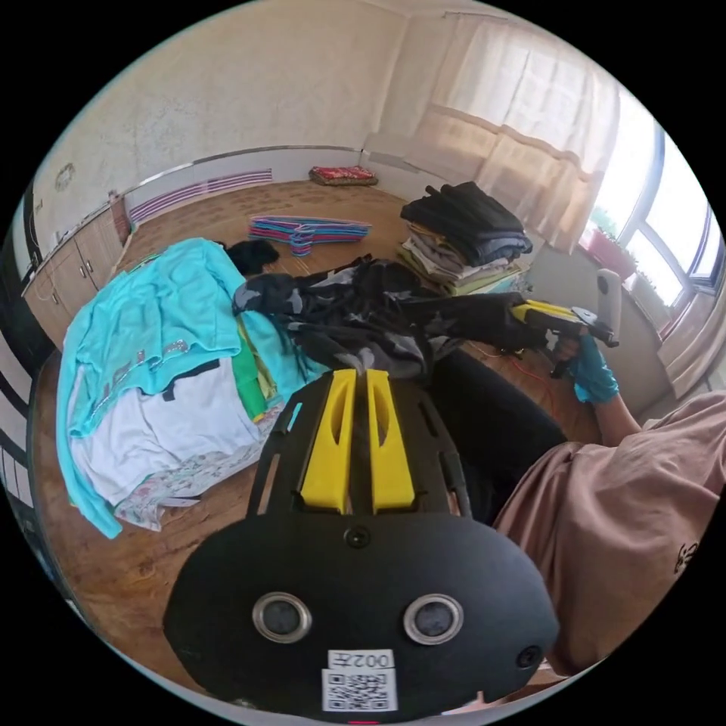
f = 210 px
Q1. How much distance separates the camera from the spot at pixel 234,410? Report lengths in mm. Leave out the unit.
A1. 322

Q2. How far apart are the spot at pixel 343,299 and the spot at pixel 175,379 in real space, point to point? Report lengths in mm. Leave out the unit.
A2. 428

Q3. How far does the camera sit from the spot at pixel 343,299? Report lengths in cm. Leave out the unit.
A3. 54.1

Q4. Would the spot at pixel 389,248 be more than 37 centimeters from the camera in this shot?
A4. Yes

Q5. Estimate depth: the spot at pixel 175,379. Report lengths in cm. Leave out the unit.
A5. 29.2

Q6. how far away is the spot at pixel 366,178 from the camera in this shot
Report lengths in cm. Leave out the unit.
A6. 167.4

